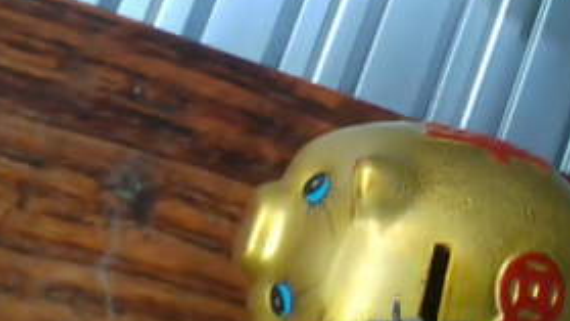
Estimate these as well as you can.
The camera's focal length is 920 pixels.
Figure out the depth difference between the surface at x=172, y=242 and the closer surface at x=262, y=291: 6.1 cm.
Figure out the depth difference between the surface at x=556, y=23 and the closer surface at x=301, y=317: 10.1 cm.
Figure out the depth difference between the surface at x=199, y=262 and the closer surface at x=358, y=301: 10.4 cm.
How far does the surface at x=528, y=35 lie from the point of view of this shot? 46.5 cm.
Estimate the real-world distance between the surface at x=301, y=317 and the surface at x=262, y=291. 2.8 cm.
